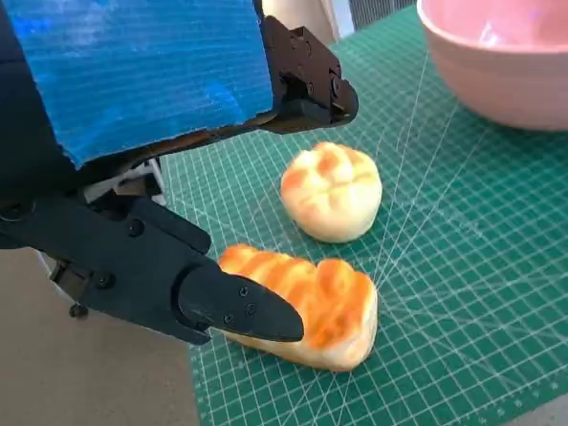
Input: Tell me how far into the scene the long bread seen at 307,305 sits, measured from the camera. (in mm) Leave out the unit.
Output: 197
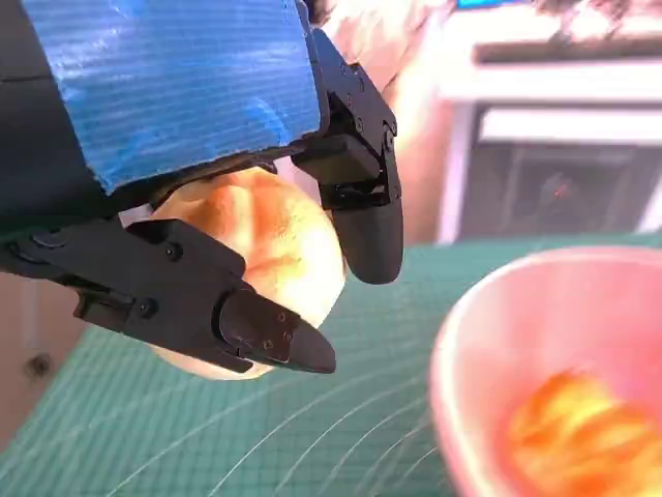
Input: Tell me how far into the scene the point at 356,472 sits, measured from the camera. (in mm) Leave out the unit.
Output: 232
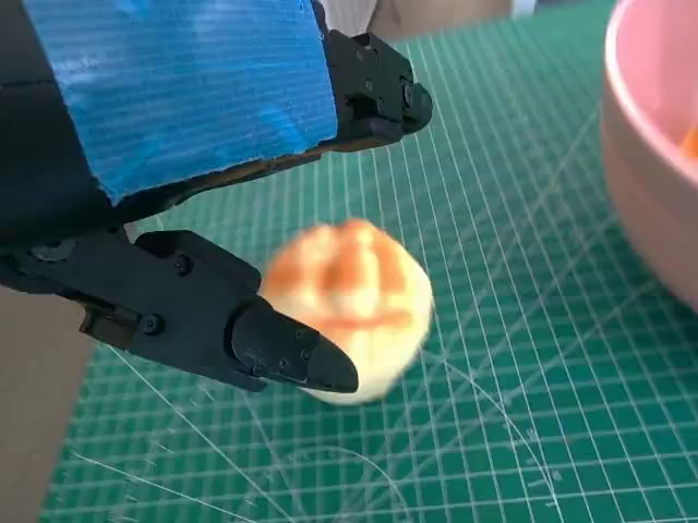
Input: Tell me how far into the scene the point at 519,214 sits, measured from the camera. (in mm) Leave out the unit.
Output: 230
